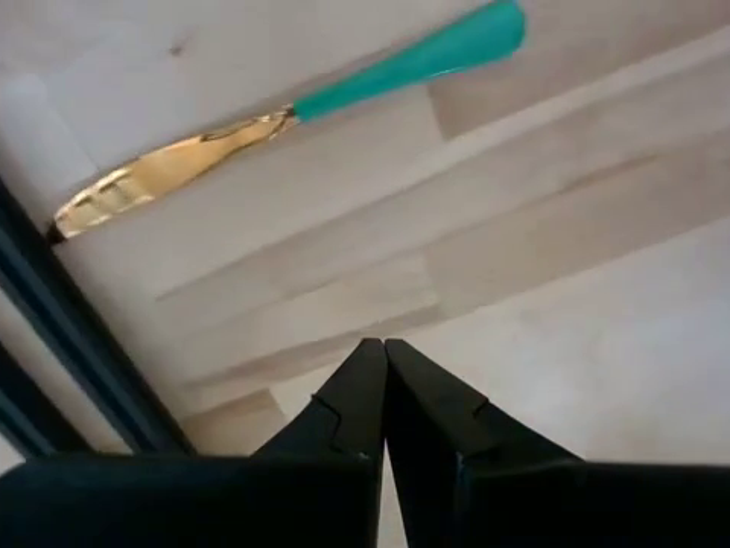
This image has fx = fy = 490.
What's the camera's distance to the black frame rail located at x=49, y=300, in centimetres? Return JSON. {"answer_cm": 21.6}
Tell me which of the surface at x=137, y=320 and the surface at x=210, y=136 is more distant from the lens. Return JSON. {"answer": "surface at x=137, y=320"}
In this picture, how far from the camera is the surface at x=342, y=230, in centimetres? Return JSON. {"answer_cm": 24.2}
How far from the camera would you say the surface at x=298, y=387 is, in centimetres? Return JSON. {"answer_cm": 28.0}
